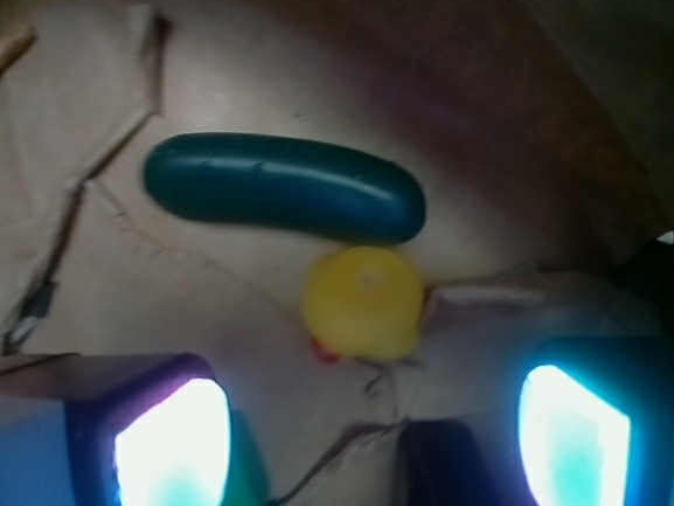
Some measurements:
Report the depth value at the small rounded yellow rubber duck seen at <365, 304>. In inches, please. 3.7 inches
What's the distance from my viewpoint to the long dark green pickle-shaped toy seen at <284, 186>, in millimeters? 92 millimeters
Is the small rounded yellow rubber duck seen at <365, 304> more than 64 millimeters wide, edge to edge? no
